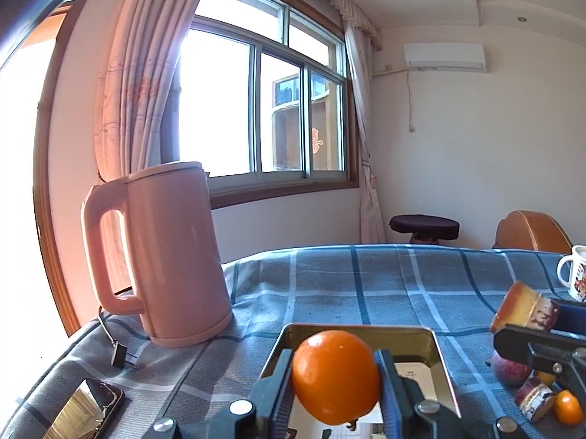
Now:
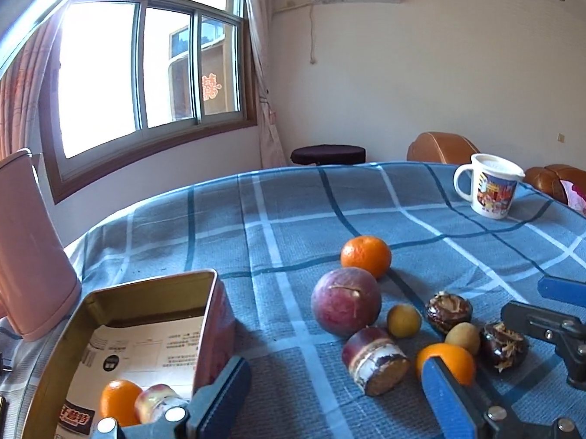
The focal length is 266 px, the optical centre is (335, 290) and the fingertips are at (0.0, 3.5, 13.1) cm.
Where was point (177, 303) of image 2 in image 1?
[385, 349]
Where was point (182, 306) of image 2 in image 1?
[390, 352]
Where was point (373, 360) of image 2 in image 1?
[541, 395]
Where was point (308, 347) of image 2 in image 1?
[488, 391]
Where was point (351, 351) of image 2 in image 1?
[524, 391]
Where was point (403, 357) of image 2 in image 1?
[555, 395]
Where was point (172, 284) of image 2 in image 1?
[384, 333]
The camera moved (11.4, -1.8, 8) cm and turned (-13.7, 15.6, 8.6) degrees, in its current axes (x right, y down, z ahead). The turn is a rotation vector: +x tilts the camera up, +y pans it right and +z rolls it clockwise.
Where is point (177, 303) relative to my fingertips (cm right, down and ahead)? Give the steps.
Same point in image 1: (385, 349)
Lens distortion: too large to triangulate
Depth: about 20.1 cm
Right of the camera: about -13.6 cm
Down from the camera: about 1.2 cm
From the fingertips = (right, down, depth) - fingertips = (-13.6, 1.2, 20.1) - (0.0, 3.5, 13.1) = (-13.6, -2.3, 7.0) cm
Between the fingers? no
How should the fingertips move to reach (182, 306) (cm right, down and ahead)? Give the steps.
Same point in image 1: (390, 352)
Lens distortion: too large to triangulate
Depth: about 20.4 cm
Right of the camera: about -13.4 cm
Down from the camera: about 1.4 cm
From the fingertips = (right, down, depth) - fingertips = (-13.4, 1.4, 20.4) - (0.0, 3.5, 13.1) = (-13.4, -2.1, 7.3) cm
Between the fingers? no
